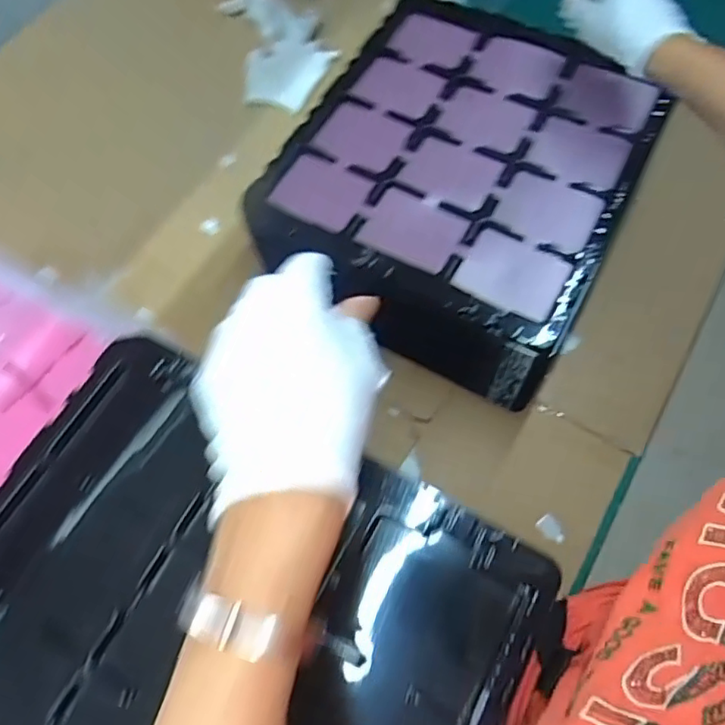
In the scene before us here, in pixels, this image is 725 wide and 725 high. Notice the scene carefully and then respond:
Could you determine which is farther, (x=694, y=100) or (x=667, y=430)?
(x=667, y=430)

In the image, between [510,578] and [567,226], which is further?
[567,226]

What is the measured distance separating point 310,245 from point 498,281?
18.3cm

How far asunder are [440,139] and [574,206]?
153mm

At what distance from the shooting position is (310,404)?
275mm

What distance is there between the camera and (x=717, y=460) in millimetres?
638

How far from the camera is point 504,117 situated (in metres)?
0.610

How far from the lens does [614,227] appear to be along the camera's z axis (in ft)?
1.842

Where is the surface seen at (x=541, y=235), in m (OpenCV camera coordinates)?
(0.167, -0.118, 0.552)

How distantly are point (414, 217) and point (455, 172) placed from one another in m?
0.066

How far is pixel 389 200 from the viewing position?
22.81 inches

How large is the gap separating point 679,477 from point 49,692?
1.975 ft

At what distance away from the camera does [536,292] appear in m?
0.534

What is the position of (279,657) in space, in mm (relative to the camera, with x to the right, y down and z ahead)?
(-30, 108, 221)

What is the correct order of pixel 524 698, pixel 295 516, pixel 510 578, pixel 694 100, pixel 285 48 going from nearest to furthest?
1. pixel 295 516
2. pixel 524 698
3. pixel 510 578
4. pixel 694 100
5. pixel 285 48

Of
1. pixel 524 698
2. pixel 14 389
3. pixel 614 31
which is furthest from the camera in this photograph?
pixel 14 389

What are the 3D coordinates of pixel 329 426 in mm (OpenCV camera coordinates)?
(-15, 29, 272)

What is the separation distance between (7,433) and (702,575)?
588 mm

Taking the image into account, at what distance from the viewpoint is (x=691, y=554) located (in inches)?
10.78

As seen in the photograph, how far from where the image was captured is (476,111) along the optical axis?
0.619m

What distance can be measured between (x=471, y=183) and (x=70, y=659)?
19.78 inches

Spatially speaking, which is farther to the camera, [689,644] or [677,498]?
[677,498]

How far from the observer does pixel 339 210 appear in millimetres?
592
